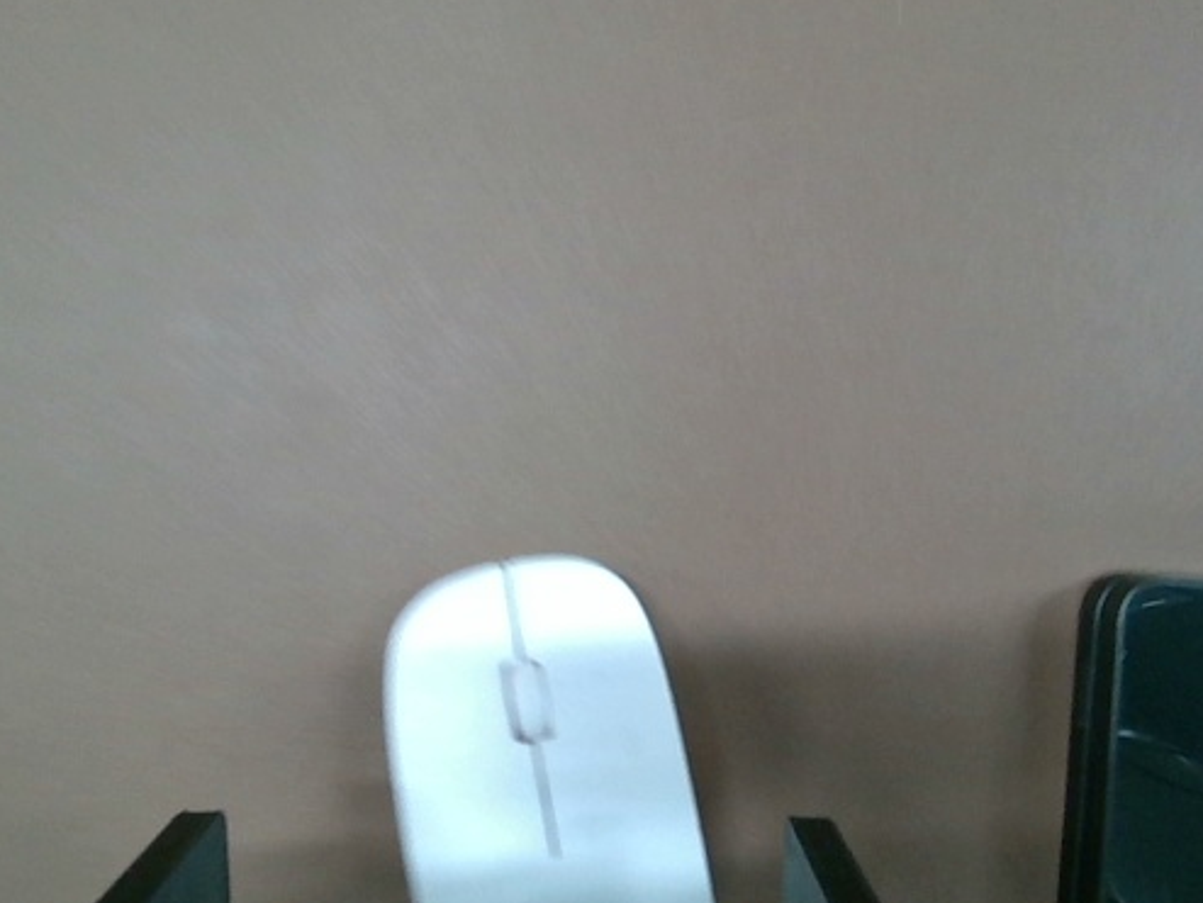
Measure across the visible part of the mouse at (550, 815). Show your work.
True size: about 6.0 cm
Edges: (400, 843), (692, 790)
Size in pixels = sqrt((692 - 400)^2 + (843 - 790)^2) = 297 px
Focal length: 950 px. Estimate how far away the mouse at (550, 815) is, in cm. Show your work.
Depth = focal length * true size / size in pixels = 950 * 6.0 / 297 = 19.2 cm
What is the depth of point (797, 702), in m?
0.205
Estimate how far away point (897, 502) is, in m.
0.207
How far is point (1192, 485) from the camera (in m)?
0.207
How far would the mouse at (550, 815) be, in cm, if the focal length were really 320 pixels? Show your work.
Depth = focal length * true size / size in pixels = 320 * 6.0 / 297 = 6.5 cm
